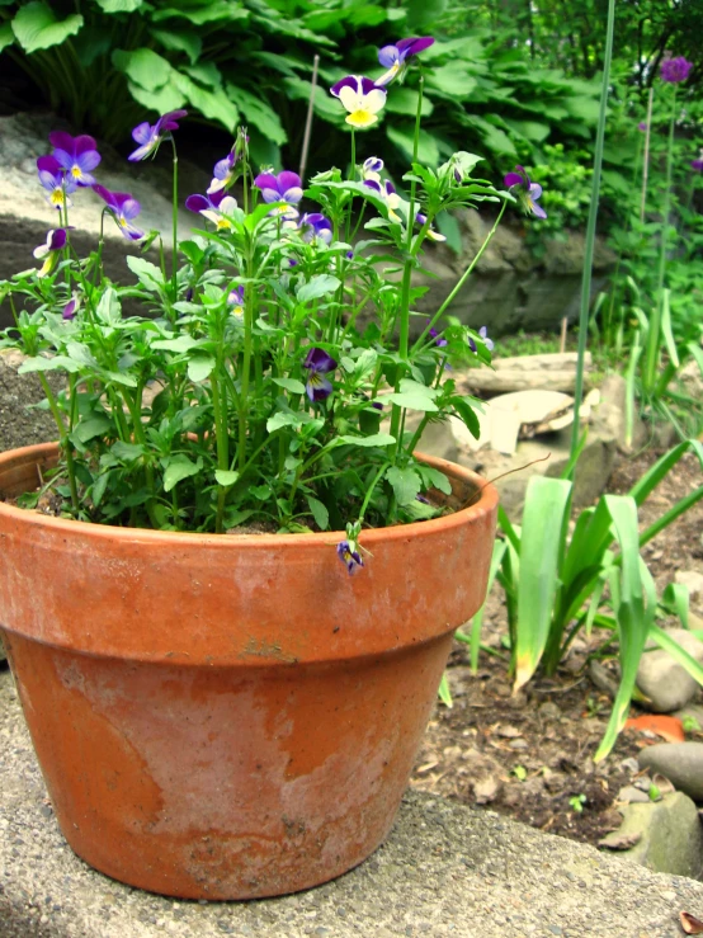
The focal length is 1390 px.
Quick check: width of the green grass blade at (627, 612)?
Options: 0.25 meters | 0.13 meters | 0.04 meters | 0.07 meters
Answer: 0.04 meters
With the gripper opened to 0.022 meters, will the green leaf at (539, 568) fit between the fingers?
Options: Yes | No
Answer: No
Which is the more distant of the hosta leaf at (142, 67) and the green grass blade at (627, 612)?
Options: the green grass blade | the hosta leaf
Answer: the hosta leaf
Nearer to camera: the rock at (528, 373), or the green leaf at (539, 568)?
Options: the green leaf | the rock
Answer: the green leaf
